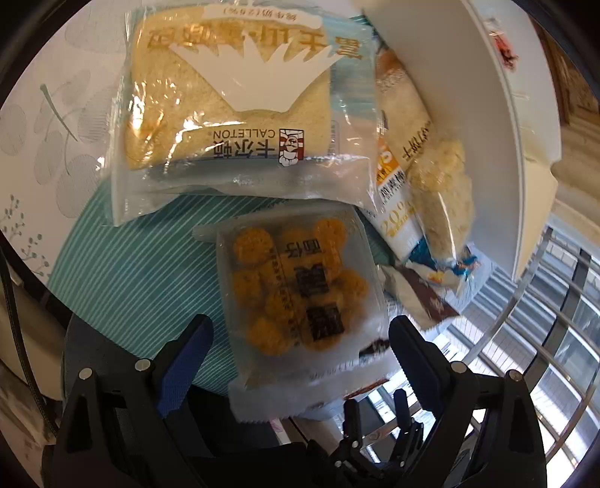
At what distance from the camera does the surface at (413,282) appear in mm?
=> 166
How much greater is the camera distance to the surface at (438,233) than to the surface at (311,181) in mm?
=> 40
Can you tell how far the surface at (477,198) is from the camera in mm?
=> 167
